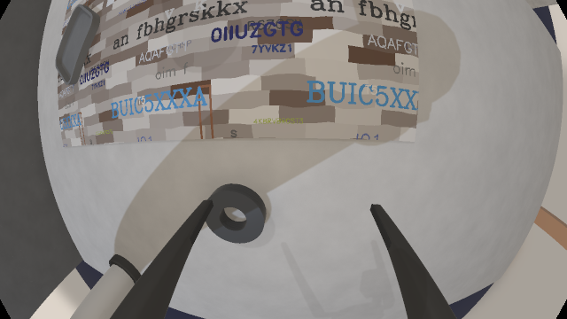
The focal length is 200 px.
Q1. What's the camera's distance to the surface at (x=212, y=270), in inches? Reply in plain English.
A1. The estimated depth of the surface at (x=212, y=270) from the camera is 10.3 inches.

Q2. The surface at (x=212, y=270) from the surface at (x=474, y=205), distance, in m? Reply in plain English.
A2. The Euclidean distance from the surface at (x=212, y=270) to the surface at (x=474, y=205) measures 0.442 meters.

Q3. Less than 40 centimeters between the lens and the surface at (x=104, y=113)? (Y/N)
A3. Y

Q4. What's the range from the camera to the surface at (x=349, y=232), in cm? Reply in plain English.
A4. The distance from the camera to the surface at (x=349, y=232) is 22.6 centimeters.

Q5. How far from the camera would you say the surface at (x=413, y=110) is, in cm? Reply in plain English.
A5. The z-distance from the camera to the surface at (x=413, y=110) is 17.5 centimeters.

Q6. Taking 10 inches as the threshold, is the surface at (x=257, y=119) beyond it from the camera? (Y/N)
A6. N

